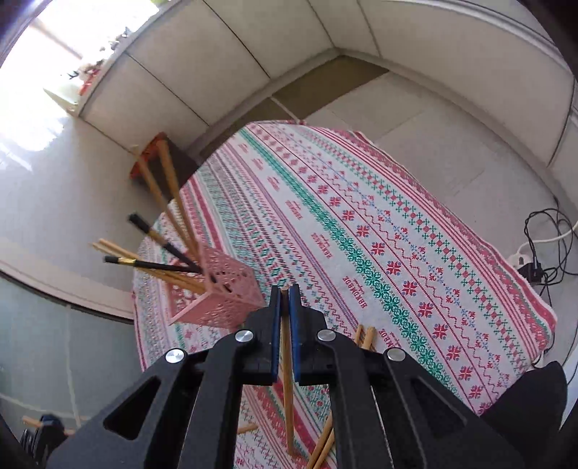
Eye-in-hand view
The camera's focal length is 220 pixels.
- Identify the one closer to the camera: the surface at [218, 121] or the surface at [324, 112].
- The surface at [324, 112].
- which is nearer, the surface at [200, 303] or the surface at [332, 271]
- The surface at [200, 303].
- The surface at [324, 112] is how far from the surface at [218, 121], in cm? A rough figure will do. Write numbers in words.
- Fifty-nine centimetres.
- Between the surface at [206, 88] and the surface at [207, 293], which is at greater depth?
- The surface at [206, 88].
